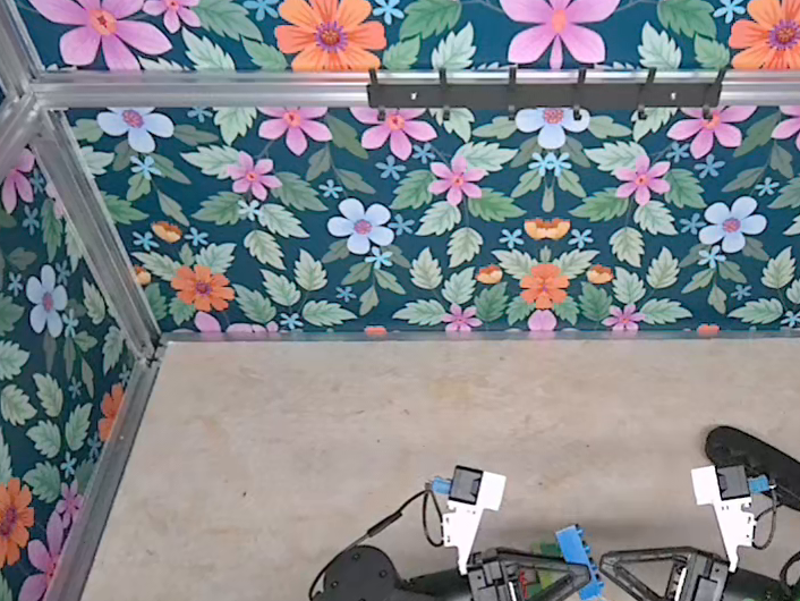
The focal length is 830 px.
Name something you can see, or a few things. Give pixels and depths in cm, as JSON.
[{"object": "black hook rail", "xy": [445, 95], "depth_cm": 93.7}]
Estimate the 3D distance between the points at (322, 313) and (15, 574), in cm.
52.5
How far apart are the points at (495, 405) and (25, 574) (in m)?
0.615
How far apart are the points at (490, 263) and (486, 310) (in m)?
0.080
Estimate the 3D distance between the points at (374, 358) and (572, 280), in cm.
30.8
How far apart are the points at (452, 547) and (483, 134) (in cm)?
54.0
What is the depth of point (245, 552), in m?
1.004
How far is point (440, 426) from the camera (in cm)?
113.0
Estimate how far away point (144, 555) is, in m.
1.000
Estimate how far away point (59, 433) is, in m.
1.057
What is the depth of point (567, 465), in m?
1.084
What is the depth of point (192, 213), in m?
1.096
